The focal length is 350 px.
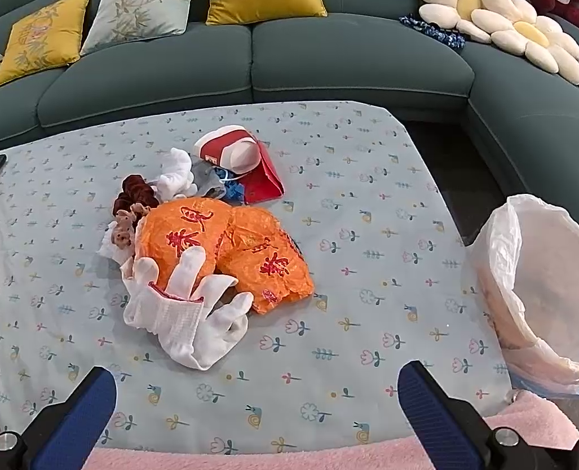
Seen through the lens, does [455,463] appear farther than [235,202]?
No

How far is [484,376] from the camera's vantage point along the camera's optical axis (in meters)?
0.293

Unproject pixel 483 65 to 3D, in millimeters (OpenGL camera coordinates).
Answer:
(649, 566, -920)

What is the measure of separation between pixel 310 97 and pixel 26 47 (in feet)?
3.736

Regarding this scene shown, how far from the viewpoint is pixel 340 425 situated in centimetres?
27.0

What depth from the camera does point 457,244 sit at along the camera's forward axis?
40.0cm

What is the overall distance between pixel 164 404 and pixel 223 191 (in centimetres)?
25.6

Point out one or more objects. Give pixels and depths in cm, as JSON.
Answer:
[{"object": "red carton", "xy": [253, 165], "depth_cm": 45.5}, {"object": "white plastic bag", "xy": [547, 293], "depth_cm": 46.4}, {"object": "teal sofa", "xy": [309, 62], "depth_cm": 89.9}, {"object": "flowered cloth", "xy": [338, 349], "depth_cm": 31.7}]

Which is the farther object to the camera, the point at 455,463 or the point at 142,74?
the point at 142,74

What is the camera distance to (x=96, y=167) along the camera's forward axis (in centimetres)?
50.1

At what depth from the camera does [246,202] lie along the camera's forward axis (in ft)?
1.442

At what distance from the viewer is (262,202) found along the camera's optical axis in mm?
441

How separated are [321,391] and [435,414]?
227 mm

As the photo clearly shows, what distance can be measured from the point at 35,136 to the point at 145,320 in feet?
3.310

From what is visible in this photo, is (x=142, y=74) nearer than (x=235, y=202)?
No

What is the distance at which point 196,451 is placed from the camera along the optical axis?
0.826 ft

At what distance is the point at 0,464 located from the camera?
0.044 meters

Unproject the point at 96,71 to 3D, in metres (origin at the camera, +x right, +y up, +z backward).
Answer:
(-0.600, 0.547, -0.907)
